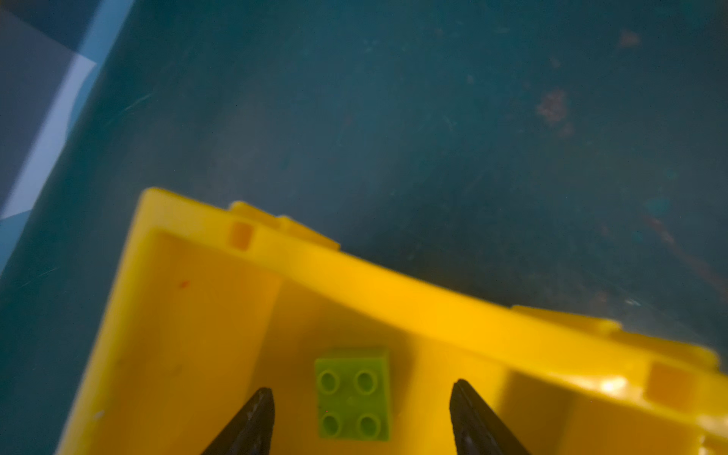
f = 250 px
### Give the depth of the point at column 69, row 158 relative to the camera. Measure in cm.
19.7 cm

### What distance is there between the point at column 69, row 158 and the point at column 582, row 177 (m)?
0.339 m

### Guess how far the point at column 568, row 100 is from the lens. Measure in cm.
12.1 cm

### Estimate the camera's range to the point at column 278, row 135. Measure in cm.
15.7 cm

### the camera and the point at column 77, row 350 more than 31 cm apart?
no

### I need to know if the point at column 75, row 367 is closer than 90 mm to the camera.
no

